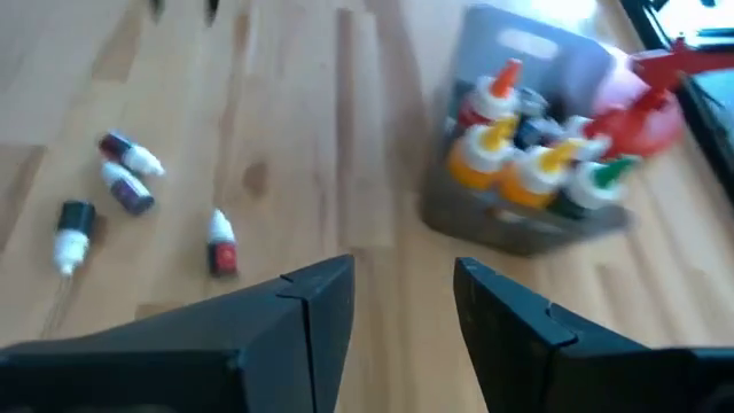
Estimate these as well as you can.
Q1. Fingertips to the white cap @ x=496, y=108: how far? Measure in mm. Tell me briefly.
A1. Around 176 millimetres, I'd say.

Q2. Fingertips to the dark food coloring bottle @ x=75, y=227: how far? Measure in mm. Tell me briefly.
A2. Around 246 millimetres, I'd say.

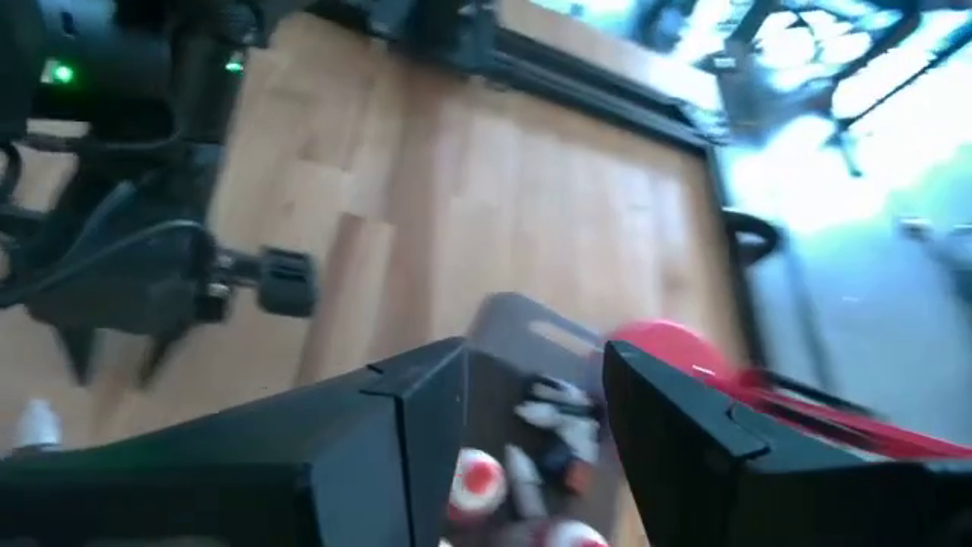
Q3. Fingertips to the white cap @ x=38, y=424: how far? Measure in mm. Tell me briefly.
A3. Around 309 millimetres, I'd say.

